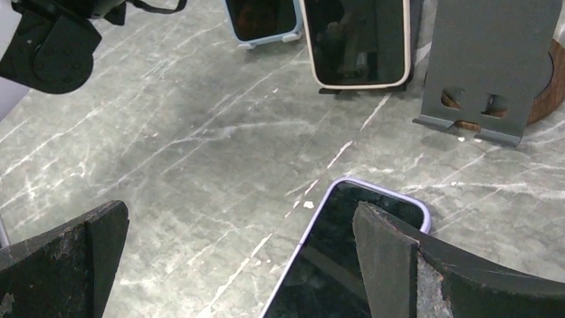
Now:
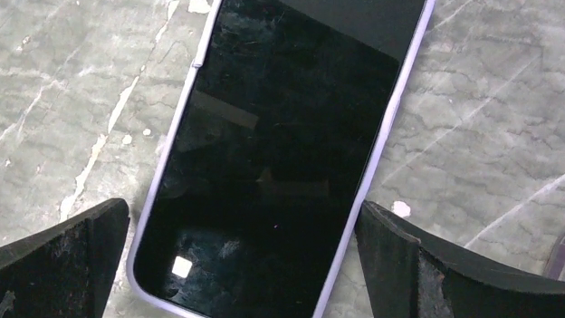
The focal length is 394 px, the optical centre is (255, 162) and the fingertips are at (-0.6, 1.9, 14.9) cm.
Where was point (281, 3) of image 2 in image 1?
[346, 218]
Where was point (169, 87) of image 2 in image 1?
[285, 241]
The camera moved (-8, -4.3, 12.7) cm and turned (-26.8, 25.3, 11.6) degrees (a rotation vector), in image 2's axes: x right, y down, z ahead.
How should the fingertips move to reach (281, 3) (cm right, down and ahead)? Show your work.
In image 1: (346, 218)
Lens distortion: small
Without the rotation = (346, 218) rotated by (26.8, -25.3, -11.6) degrees = (157, 25)
Parallax in x = 157 - 281 = -124 px
Pixels from centre = 157 - 255 = -98 px
Depth = (focal length * move right - pixels from centre * move ahead) / parallax = (394 * (-8) - (-98) * 12.7) / (-124) = (-3152 - (-1244.6)) / (-124) = -1907.4 / (-124) = 15.4 cm
Right of the camera = (x - centre x) * depth / focal length = (281 - 255) * 15.4 / 394 = 1.0 cm
Down from the camera = (y - centre y) * depth / focal length = (3 - 162) * 15.4 / 394 = -6.2 cm
Offset = (right, down, depth) - fingertips = (1.0, -6.2, 15.4) - (-0.6, 1.9, 14.9) = (1.6, -8.1, 0.5) cm
If I closed now, would that point be between the fingertips? no
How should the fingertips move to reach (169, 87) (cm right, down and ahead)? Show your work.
In image 1: (285, 241)
Lens distortion: small
Without the rotation = (285, 241) rotated by (26.8, -25.3, -11.6) degrees = (98, 61)
Parallax in x = 98 - 169 = -71 px
Pixels from centre = 98 - 255 = -157 px
Depth = (focal length * move right - pixels from centre * move ahead) / parallax = (394 * (-8) - (-157) * 12.7) / (-71) = (-3152 - (-1993.9)) / (-71) = -1158.1 / (-71) = 16.3 cm
Right of the camera = (x - centre x) * depth / focal length = (169 - 255) * 16.3 / 394 = -3.6 cm
Down from the camera = (y - centre y) * depth / focal length = (87 - 162) * 16.3 / 394 = -3.1 cm
Offset = (right, down, depth) - fingertips = (-3.6, -3.1, 16.3) - (-0.6, 1.9, 14.9) = (-3.0, -5.0, 1.4) cm
If I closed now, would that point be between the fingertips? no
